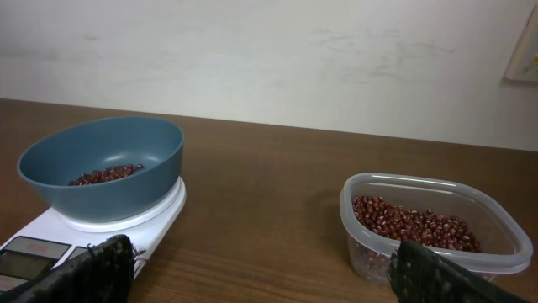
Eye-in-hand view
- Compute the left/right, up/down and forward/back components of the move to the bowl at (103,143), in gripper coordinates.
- left: 0.230 m, down: 0.077 m and forward: 0.276 m
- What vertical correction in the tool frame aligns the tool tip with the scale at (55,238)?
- down: 0.139 m
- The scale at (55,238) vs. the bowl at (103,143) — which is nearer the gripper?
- the scale
